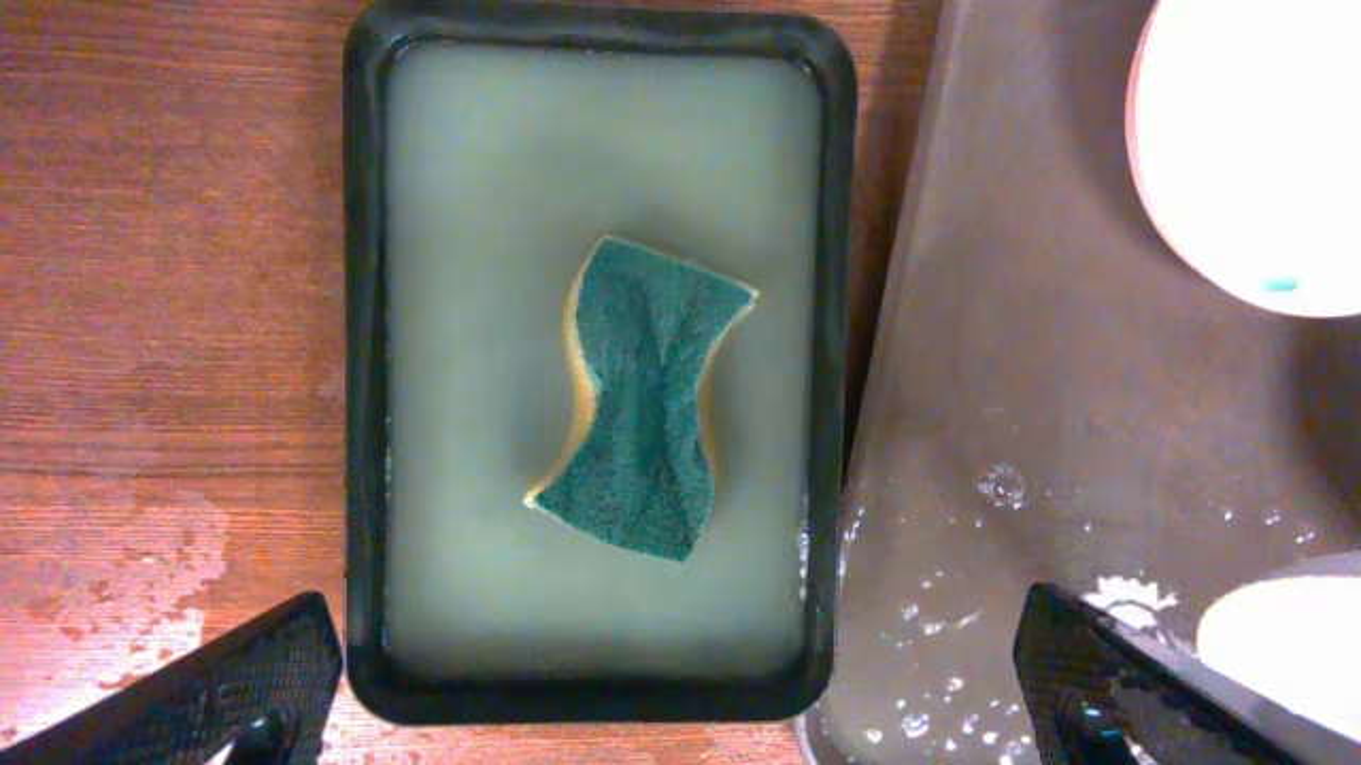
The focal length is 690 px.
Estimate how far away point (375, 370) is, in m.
0.270
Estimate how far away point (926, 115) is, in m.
0.302
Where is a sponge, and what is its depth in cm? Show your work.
Location: (653, 309)
Opposite edges: (610, 543), (670, 260)
Apparent size = sqrt((670 - 610)**2 + (543 - 260)**2) = 289 px
Real size ~ 11.4 cm
Distance = focal length * real size / apparent size = 690 * 11.4 / 289 = 27.2 cm
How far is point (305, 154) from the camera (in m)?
0.286
